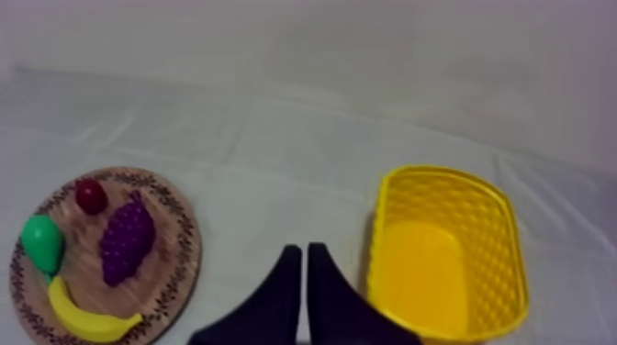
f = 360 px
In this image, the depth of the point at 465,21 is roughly 50 centimeters.
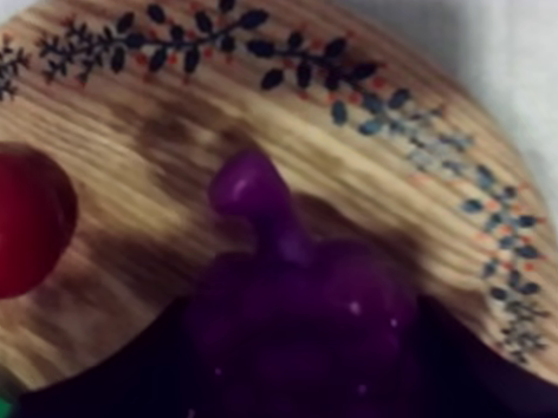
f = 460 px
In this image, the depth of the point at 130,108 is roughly 14 centimeters.
